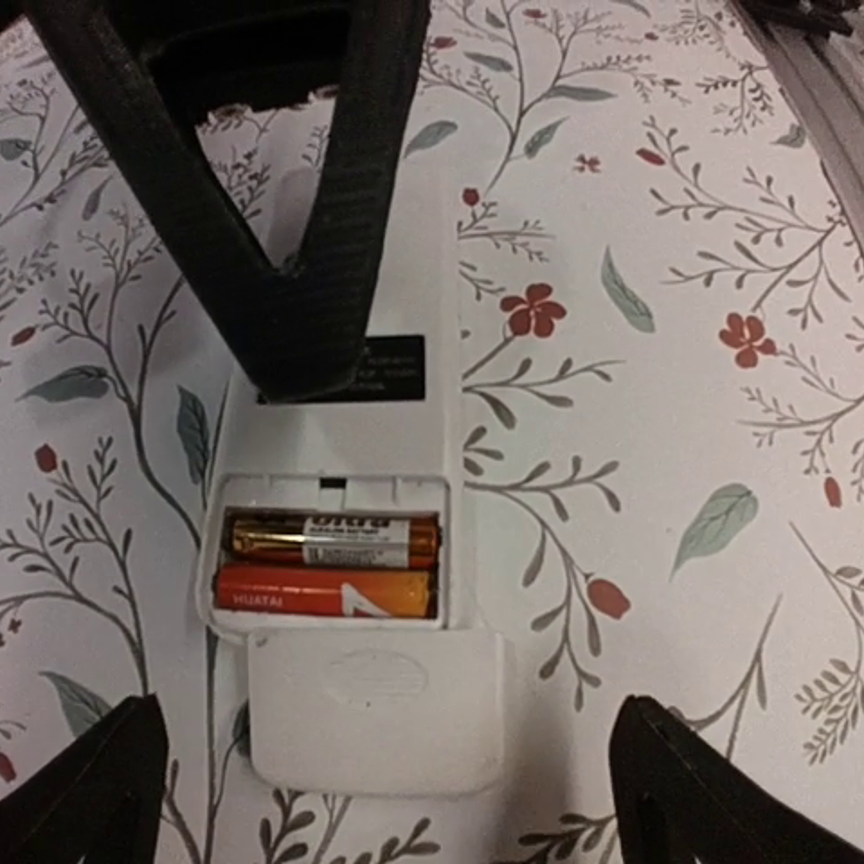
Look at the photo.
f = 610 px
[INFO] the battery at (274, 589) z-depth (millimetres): 118
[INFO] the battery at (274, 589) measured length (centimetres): 4
